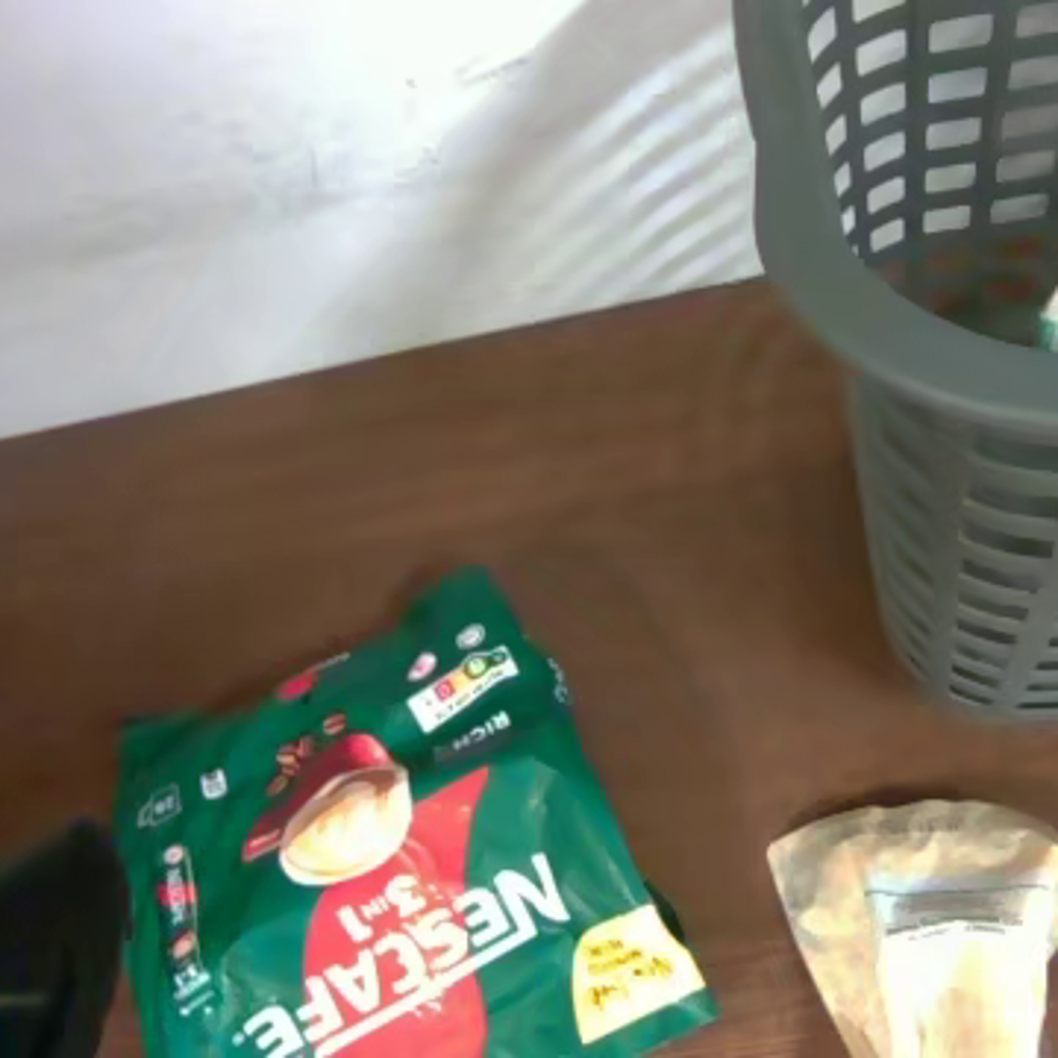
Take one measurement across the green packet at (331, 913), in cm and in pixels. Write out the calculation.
Actual size ≈ 19.0 cm
Opposite edges: (139, 1003), (600, 789)
Apparent size = √((600 − 139)² + (1003 − 789)²) = 508 px
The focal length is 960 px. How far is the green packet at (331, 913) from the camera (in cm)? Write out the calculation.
Depth = focal length × actual size / apparent size = 960 × 19.0 / 508 = 35.9 cm
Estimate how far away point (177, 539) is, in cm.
57.8
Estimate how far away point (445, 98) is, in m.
0.497
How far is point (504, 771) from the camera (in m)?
0.375
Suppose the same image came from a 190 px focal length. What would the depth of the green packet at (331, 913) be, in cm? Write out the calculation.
Depth = focal length × actual size / apparent size = 190 × 19.0 / 508 = 7.1 cm
